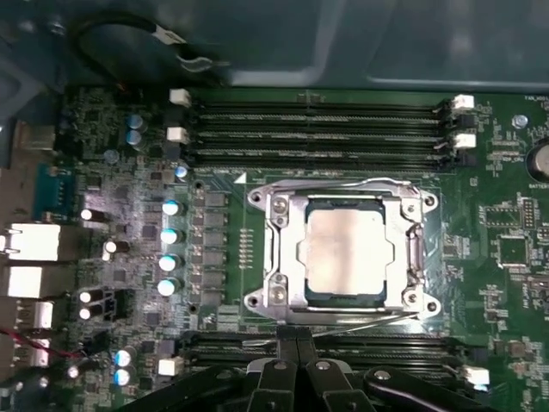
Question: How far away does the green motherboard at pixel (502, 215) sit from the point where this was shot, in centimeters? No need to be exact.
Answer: Looks like 19 centimeters.

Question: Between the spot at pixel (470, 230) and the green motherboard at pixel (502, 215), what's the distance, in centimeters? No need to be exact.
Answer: Just about 2 centimeters.

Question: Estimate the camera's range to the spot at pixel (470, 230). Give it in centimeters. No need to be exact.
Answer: About 18 centimeters.

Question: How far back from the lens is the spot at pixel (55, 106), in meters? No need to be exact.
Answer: About 0.19 meters from the camera.

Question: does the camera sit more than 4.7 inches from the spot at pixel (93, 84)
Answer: Yes

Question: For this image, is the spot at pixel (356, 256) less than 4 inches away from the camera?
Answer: No

